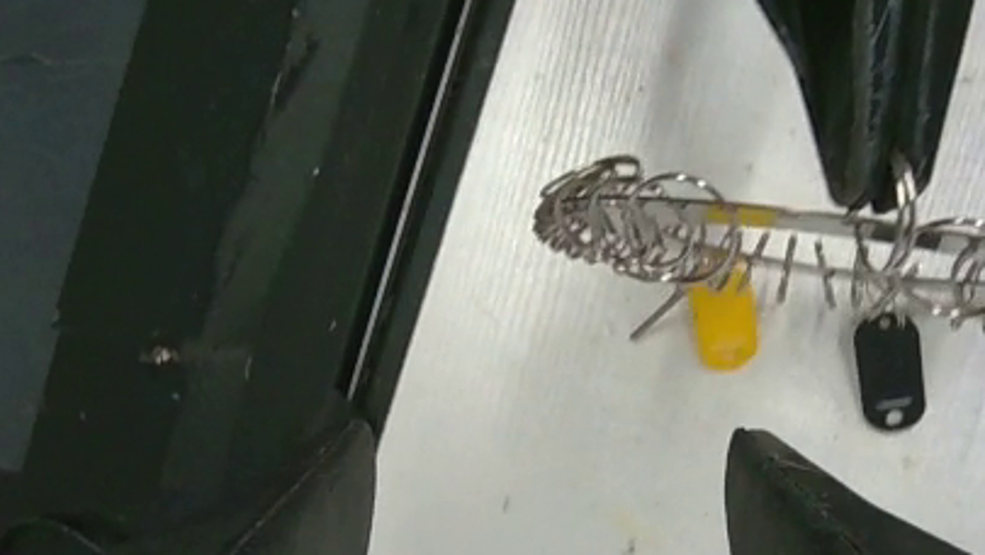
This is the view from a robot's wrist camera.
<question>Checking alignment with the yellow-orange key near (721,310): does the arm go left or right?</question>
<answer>right</answer>
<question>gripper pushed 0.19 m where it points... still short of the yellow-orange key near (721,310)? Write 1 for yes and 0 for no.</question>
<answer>0</answer>
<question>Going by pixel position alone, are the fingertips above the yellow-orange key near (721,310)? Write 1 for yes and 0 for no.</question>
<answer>0</answer>
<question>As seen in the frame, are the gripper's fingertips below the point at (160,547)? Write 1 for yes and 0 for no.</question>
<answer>0</answer>
